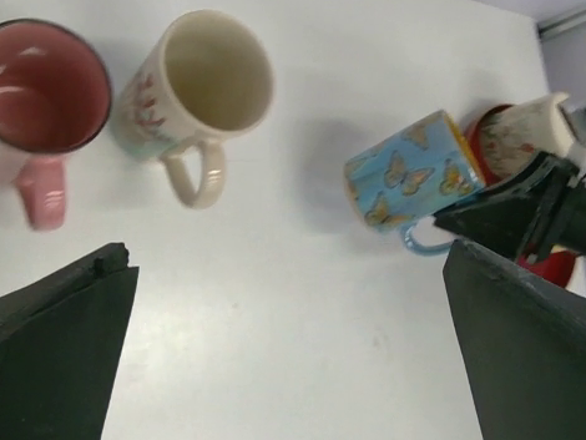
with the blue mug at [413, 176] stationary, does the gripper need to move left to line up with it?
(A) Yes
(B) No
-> (B)
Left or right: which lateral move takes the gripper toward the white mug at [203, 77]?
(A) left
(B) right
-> (A)
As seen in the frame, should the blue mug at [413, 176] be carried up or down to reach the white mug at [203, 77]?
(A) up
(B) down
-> (A)
